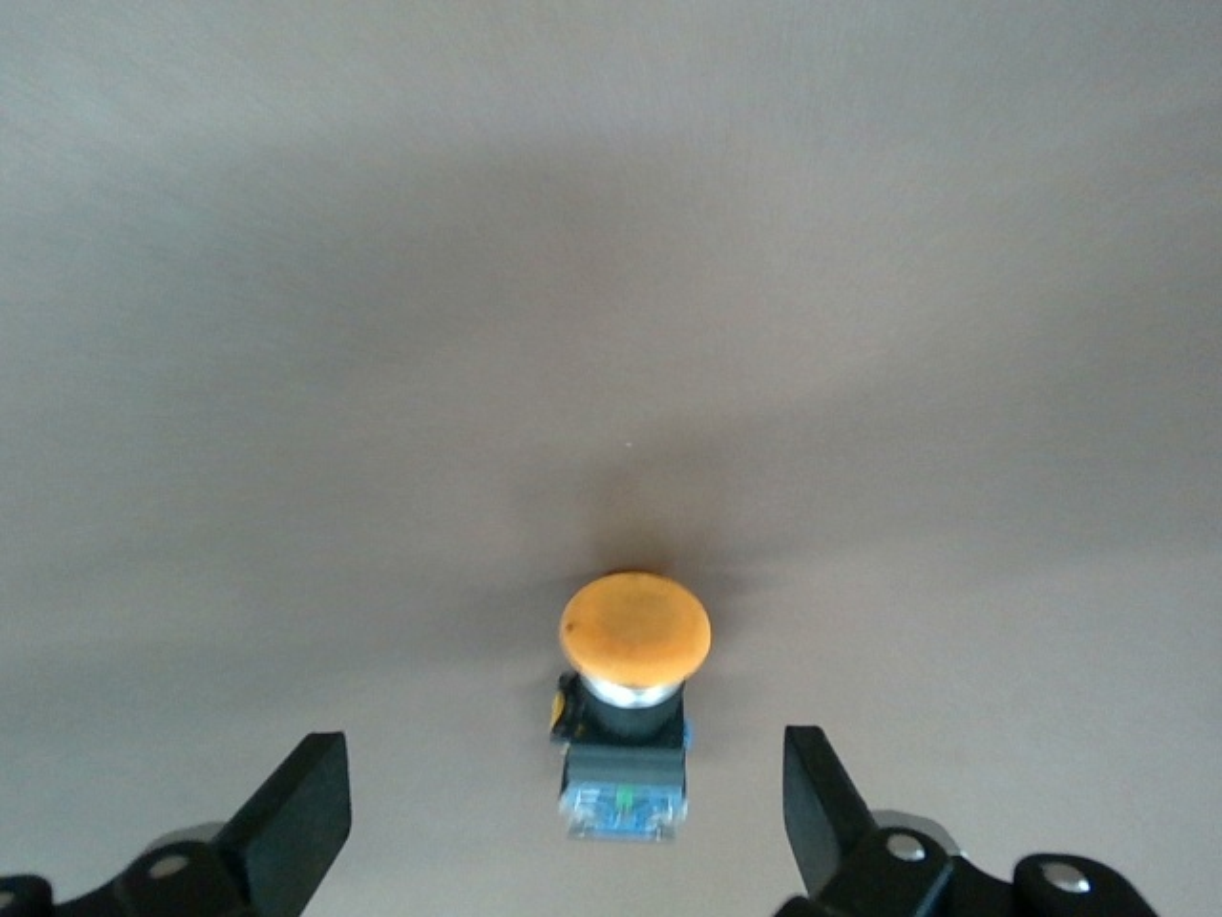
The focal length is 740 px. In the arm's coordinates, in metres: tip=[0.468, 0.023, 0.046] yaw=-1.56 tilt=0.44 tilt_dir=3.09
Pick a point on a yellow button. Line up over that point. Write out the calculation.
Yellow button: pixel (634, 629)
Where the gripper would land: (578, 662)
Offset right in the picture ≈ 0.015 m
Offset up in the picture ≈ 0.004 m
Picture right, in the arm's axes = (cos(yaw), sin(yaw)) = (cos(-1.56), sin(-1.56)) = (0.011, -1.000)
Picture up, in the arm's axes = (-sin(yaw), cos(yaw)) = (1.000, 0.011)
Move = offset right × picture right + offset up × picture up = 0.015 × (0.011, -1.000) + 0.004 × (1.000, 0.011) = (0.004, -0.015) m
Target = tip + move = (0.468, 0.023) + (0.004, -0.015) = (0.472, 0.008) m
Length of the move = √(0.004² + (-0.015)²) = 0.016 m
Lined up already (within 0.02 m)? 0.016 < 0.02, so yes
